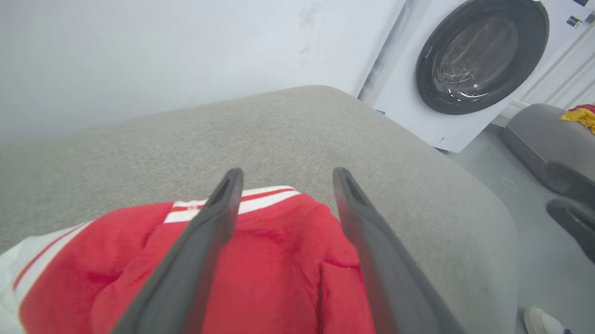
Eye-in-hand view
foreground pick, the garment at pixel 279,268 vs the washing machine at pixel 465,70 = the garment
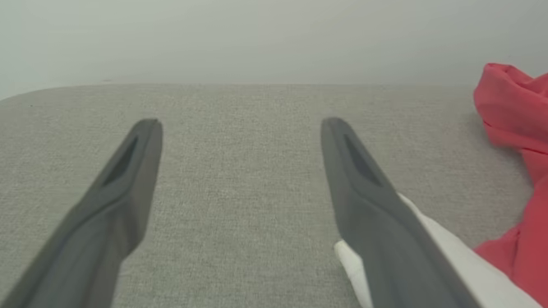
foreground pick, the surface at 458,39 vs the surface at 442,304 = the surface at 442,304
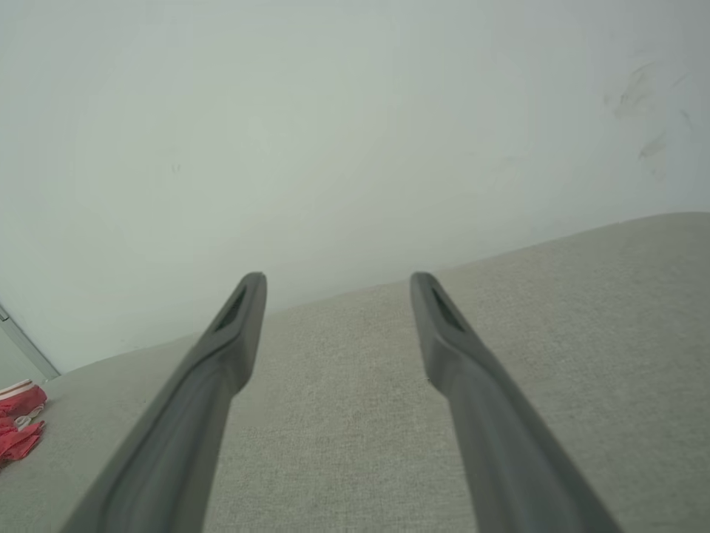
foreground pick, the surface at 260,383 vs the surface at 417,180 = the surface at 260,383
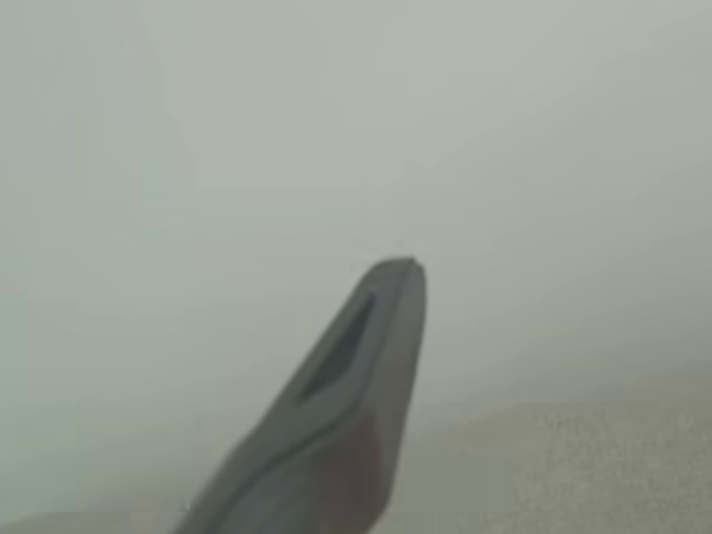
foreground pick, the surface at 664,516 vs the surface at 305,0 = the surface at 664,516
